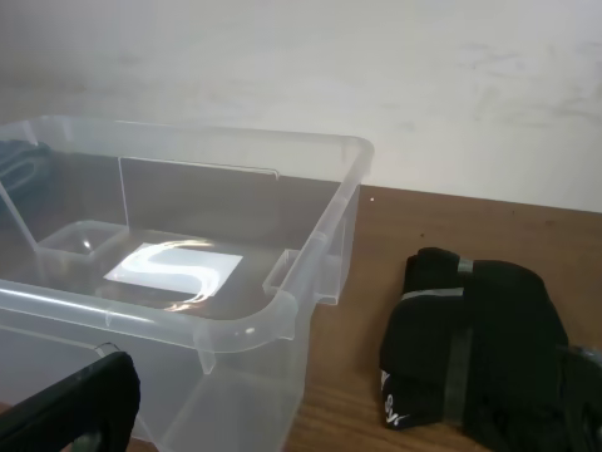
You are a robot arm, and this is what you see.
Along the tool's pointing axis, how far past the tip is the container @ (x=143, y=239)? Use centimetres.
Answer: ~35.4 centimetres
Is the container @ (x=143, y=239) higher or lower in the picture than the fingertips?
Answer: Higher
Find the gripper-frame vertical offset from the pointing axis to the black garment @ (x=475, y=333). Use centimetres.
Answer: 11.4 centimetres down
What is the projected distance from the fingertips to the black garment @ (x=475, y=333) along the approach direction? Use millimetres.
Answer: ~153 millimetres
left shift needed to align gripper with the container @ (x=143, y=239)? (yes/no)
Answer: Yes
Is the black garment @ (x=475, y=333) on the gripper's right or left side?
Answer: Right
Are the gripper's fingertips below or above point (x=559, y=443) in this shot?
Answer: Above
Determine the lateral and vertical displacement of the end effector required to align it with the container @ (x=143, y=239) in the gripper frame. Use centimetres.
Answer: 22.3 centimetres left, 14.3 centimetres down
